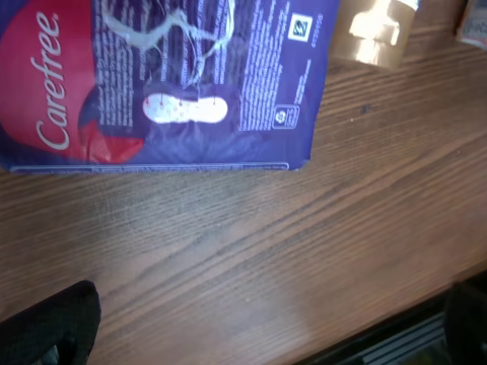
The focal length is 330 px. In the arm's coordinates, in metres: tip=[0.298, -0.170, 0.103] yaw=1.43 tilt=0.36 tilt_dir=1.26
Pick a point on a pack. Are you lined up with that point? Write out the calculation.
Pack: pixel (124, 85)
Where the gripper would land: (195, 149)
Gap right in the picture ≈ -0.028 m
Gap up in the picture ≈ 0.051 m
Picture right, in the arm's axes = (cos(yaw), sin(yaw)) = (cos(1.43), sin(1.43)) = (0.140, 0.990)
Picture up, in the arm's axes = (-sin(yaw), cos(yaw)) = (-0.990, 0.140)
Move = gap right · picture right + gap up · picture up = -0.028 · (0.140, 0.990) + 0.051 · (-0.990, 0.140) = (-0.054, -0.021) m
Target = tip + move = (0.298, -0.170) + (-0.054, -0.021) = (0.244, -0.191) m
Length of the move = √((-0.054)² + (-0.021)²) = 0.058 m
Lined up (within 0.02 m)? 0.058 ≥ 0.02, so no
